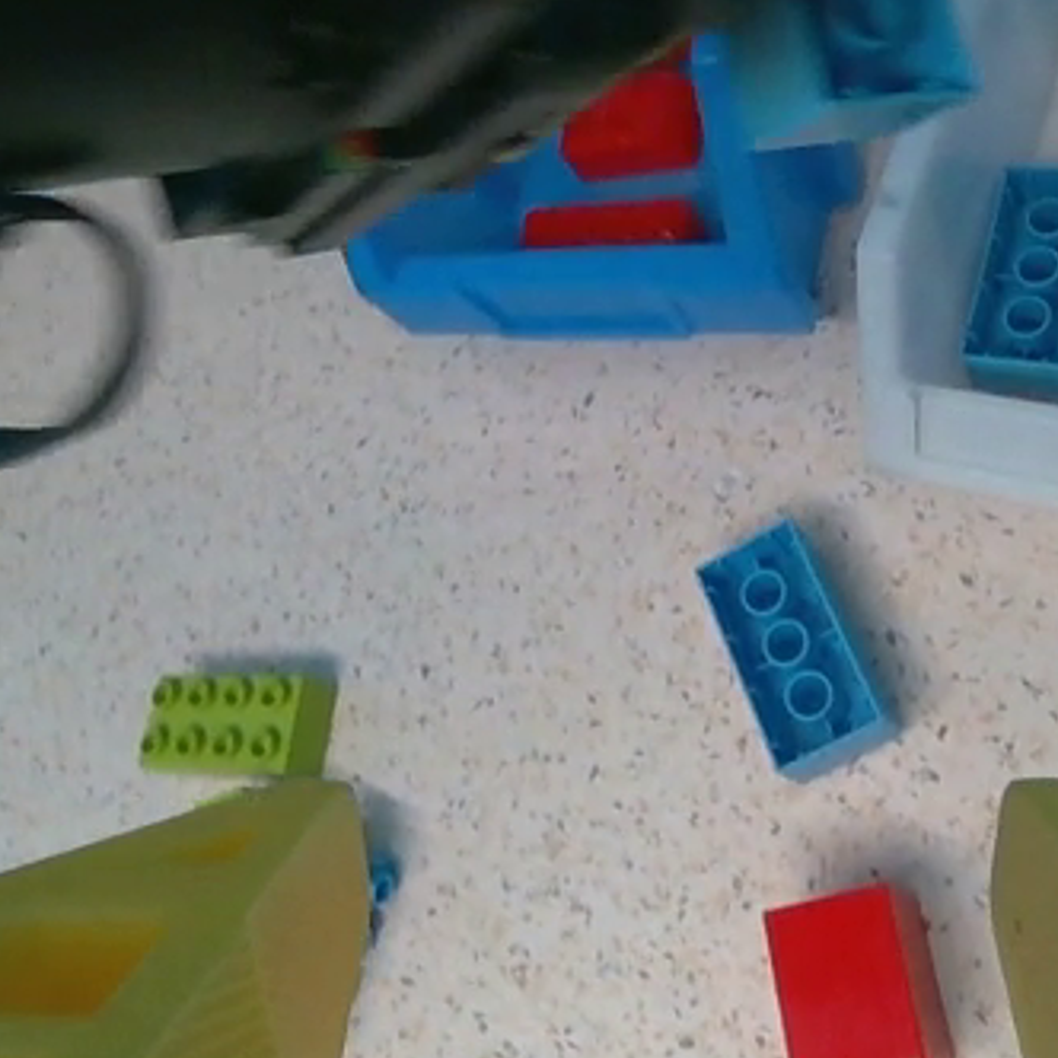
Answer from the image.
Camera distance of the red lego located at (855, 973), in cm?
roughly 28.7 cm

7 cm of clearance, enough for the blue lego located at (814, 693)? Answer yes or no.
yes

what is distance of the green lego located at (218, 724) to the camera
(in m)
roughly 0.411 m

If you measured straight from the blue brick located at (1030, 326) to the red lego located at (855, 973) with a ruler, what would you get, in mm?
roughly 177 mm

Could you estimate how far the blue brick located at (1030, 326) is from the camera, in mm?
roughly 355 mm

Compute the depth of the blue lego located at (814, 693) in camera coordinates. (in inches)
roughly 13.3 in

